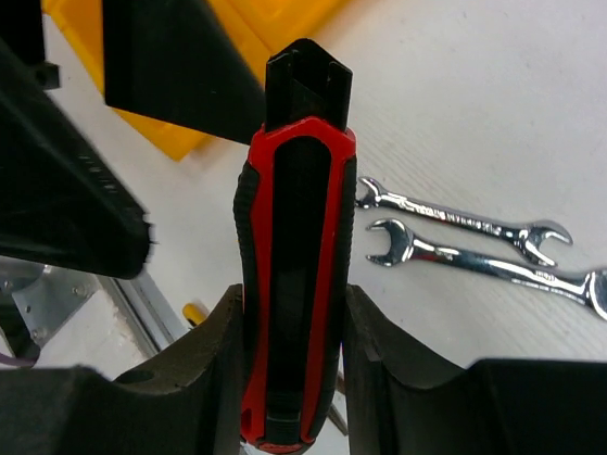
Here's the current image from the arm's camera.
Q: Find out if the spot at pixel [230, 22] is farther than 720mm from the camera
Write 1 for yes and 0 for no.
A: 0
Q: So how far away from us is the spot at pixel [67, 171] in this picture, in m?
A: I'd say 0.069m.
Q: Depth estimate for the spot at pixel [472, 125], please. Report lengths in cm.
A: Its depth is about 30.5cm.
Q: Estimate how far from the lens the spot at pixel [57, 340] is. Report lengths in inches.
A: Roughly 15.1in.
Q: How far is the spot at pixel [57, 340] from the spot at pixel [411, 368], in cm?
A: The distance is about 40.2cm.
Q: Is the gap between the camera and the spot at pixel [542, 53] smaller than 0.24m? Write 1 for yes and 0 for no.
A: 0
